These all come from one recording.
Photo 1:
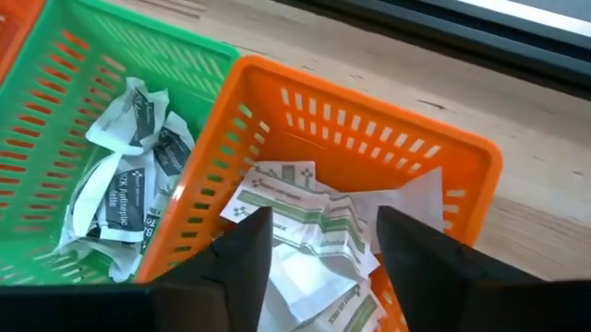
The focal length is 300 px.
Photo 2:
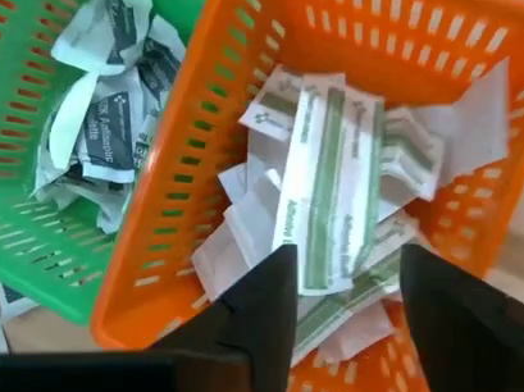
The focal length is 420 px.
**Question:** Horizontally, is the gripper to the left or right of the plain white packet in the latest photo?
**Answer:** left

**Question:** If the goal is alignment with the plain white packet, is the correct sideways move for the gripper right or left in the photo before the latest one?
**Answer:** left

